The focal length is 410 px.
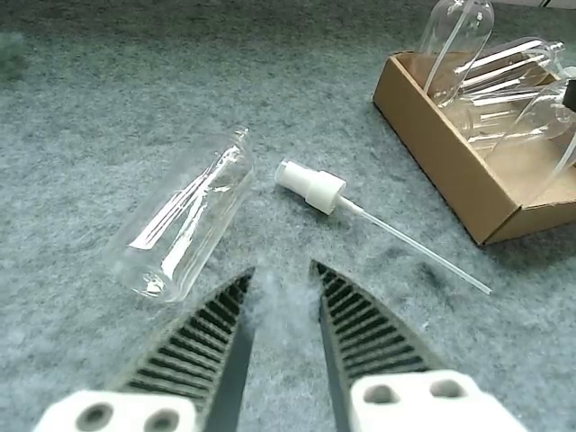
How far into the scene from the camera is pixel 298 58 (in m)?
0.36

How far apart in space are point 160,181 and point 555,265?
258 mm

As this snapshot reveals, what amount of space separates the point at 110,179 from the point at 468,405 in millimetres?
218

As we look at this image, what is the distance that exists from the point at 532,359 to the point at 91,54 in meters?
0.35

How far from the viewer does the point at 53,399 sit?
0.536 feet

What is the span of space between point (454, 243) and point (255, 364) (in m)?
0.15

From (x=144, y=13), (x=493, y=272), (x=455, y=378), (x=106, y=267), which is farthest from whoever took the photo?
(x=144, y=13)

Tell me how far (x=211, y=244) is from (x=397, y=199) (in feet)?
0.43

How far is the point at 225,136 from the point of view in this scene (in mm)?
278

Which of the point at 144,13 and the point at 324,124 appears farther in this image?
the point at 144,13

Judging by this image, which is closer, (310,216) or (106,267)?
(106,267)

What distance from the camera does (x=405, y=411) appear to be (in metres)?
0.07

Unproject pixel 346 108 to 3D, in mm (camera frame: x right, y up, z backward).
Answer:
(47, 86, -327)

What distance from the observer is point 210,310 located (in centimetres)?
11.3

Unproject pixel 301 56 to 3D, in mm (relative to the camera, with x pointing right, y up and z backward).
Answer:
(12, 141, -360)

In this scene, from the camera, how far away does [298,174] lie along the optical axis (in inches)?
9.73

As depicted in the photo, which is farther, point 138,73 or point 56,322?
point 138,73

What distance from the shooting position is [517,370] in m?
0.21

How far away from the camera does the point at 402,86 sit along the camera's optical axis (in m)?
0.30

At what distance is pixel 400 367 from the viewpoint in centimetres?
8.9

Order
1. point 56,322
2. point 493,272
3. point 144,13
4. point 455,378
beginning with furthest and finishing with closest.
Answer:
point 144,13
point 493,272
point 56,322
point 455,378

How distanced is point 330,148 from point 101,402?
9.47 inches

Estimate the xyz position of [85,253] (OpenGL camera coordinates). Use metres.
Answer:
(-0.102, -0.019, -0.205)
